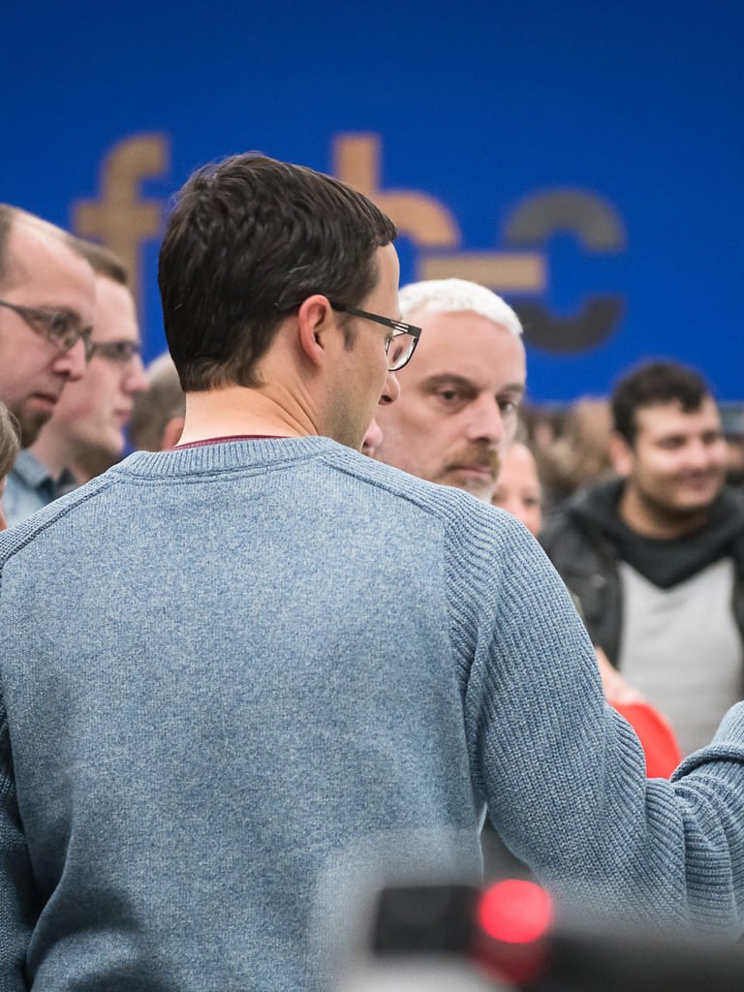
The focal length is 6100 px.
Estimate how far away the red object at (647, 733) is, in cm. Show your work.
Edge pixels: (632, 702), (668, 778)
Actual size ≈ 7.4 cm
Apparent size = √((668 − 632)² + (778 − 702)²) = 84 px
Depth = focal length × actual size / apparent size = 6100 × 7.4 / 84 = 537.4 cm
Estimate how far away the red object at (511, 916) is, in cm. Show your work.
Edge pixels: (477, 911), (554, 911)
Actual size ≈ 3.4 cm
Apparent size = 554 − 477 = 77 px
Depth = focal length × actual size / apparent size = 6100 × 3.4 / 77 = 269.4 cm
